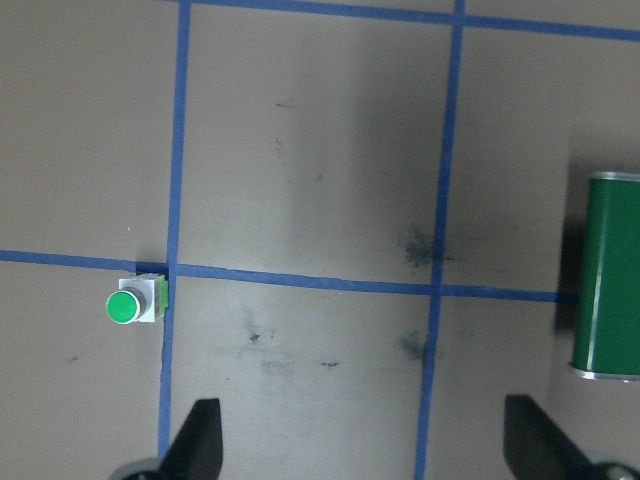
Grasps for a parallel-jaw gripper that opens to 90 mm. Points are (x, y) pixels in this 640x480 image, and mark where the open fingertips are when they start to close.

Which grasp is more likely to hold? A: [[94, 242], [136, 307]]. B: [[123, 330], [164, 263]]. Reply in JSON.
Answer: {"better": "B", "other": "finger_hits_object"}

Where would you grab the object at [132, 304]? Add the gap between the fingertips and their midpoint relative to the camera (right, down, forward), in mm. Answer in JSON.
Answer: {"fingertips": [[120, 266], [158, 333]], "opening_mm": 64, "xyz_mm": [-157, 53, 389]}

